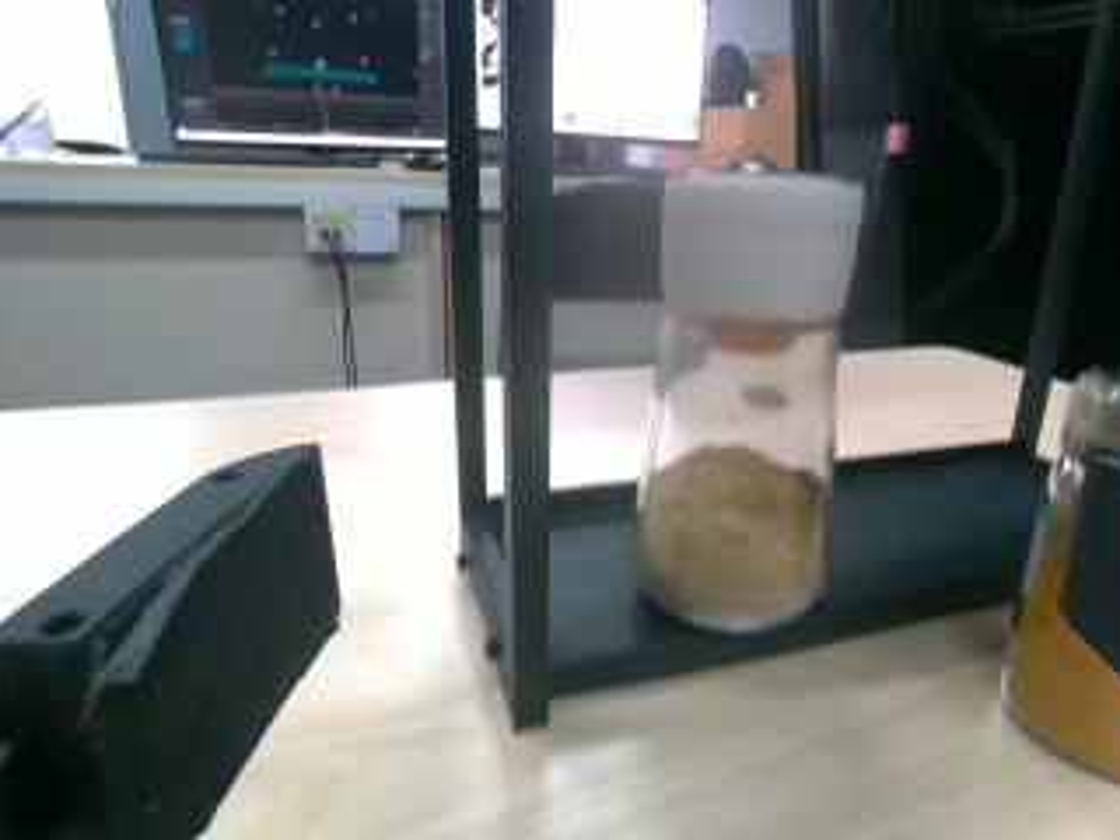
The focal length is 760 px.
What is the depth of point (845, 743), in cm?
24.0
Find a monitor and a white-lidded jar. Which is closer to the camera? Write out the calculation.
Monitor: pixel (260, 78), depth ≈ 165.7 cm
White-lidded jar: pixel (761, 236), depth ≈ 22.7 cm
Compare the depths: 22.7 < 165.7
Answer: white-lidded jar
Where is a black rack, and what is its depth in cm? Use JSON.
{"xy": [936, 509], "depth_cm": 36.9}
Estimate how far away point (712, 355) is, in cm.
24.5
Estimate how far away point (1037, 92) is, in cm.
146.7
